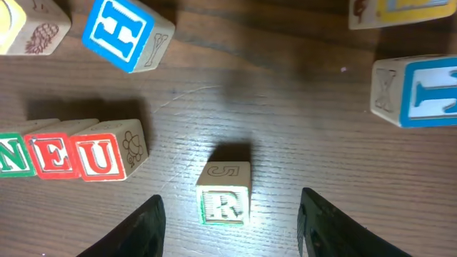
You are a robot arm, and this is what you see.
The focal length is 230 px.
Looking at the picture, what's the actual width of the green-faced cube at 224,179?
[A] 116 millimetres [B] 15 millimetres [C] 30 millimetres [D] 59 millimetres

C

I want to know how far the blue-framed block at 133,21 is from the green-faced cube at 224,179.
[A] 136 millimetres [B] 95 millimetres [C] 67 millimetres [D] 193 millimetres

B

